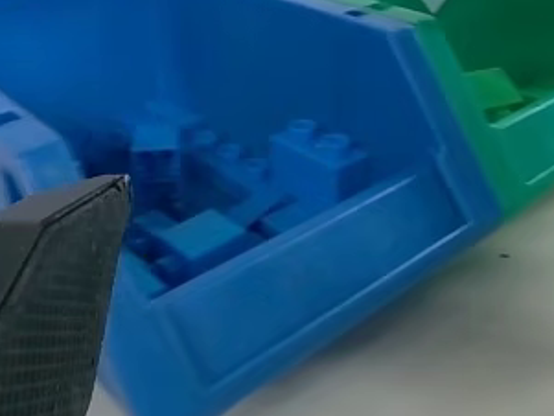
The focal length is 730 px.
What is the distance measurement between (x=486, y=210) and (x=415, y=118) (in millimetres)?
34

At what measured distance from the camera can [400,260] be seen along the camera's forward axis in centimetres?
18.8

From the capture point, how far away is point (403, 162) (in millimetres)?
216

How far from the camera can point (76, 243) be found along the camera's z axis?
0.083 metres

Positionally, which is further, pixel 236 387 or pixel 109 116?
pixel 109 116

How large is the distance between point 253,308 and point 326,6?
10.4cm

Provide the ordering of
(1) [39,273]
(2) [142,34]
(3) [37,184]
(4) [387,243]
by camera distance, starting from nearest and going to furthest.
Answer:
(1) [39,273] < (3) [37,184] < (4) [387,243] < (2) [142,34]

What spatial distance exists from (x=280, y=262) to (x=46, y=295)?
10.0cm

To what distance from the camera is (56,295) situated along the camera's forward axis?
7.7 centimetres

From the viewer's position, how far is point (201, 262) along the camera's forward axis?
20.0cm

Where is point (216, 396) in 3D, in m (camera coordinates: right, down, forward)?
(-0.012, 0.039, 0.155)

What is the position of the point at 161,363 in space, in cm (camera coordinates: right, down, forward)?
(-2.3, 3.1, 15.1)

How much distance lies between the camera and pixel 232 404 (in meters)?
0.158

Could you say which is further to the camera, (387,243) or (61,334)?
(387,243)

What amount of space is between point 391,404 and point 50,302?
0.439 feet

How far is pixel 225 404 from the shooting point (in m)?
0.157

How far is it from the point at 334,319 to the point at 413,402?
0.124ft

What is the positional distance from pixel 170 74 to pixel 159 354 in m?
0.166

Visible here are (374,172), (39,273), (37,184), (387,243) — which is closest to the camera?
(39,273)

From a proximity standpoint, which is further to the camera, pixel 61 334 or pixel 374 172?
pixel 374 172

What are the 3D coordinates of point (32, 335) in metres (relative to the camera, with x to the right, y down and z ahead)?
(-0.023, 0.012, 0.072)

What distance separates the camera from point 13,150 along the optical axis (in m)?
0.153

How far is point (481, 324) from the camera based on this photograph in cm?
21.4
